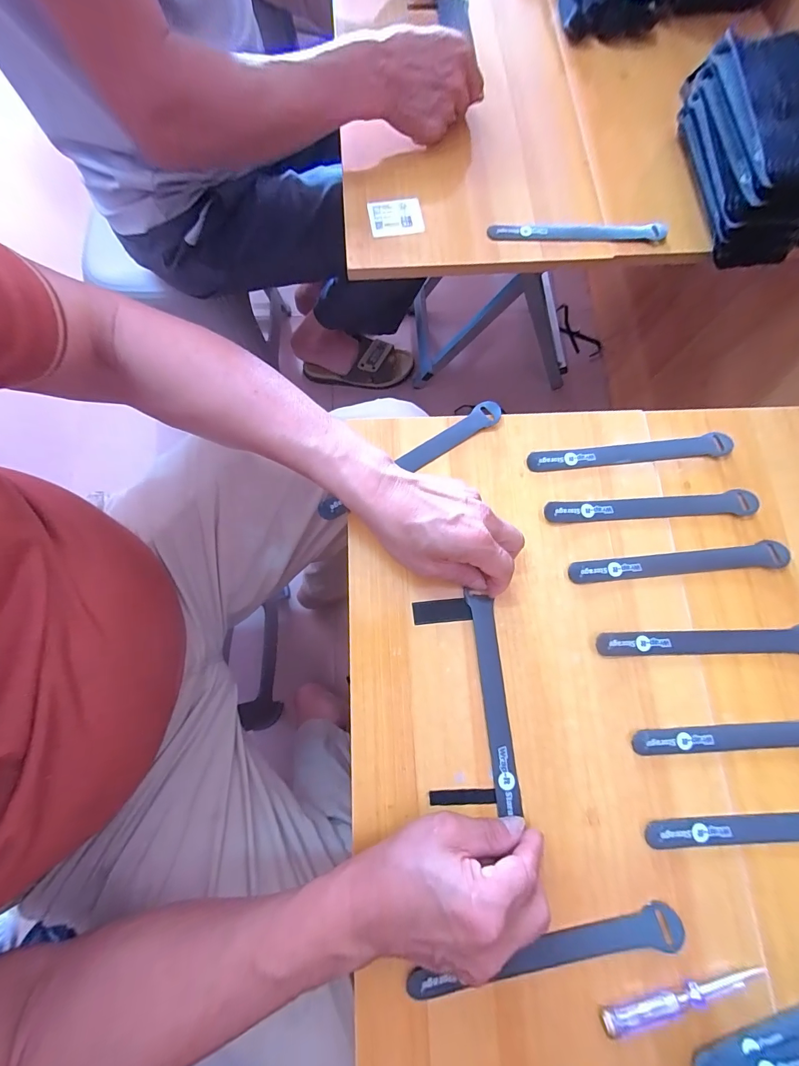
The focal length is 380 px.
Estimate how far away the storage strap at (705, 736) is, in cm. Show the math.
Edges: (631, 743), (798, 734)
Physical size ≈ 13.7 cm
Apparent size = √((798 - 631)² + (743 - 734)²) = 167 px
Depth = focal length · physical size / apparent size = 380 · 13.7 / 167 = 31.2 cm
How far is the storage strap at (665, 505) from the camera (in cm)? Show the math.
Edges: (544, 510), (759, 502)
Physical size ≈ 20.1 cm
Apparent size = √((759 - 544)² + (510 - 502)²) = 215 px
Depth = focal length · physical size / apparent size = 380 · 20.1 / 215 = 35.5 cm
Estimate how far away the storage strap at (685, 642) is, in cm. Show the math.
Edges: (595, 642), (798, 639)
Physical size ≈ 17.6 cm
Apparent size = √((798 - 595)² + (642 - 639)²) = 203 px
Depth = focal length · physical size / apparent size = 380 · 17.6 / 203 = 32.9 cm
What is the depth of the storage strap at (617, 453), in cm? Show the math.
Edges: (525, 461), (733, 444)
Physical size ≈ 20.2 cm
Apparent size = √((733 - 525)² + (461 - 444)²) = 209 px
Depth = focal length · physical size / apparent size = 380 · 20.2 / 209 = 36.7 cm
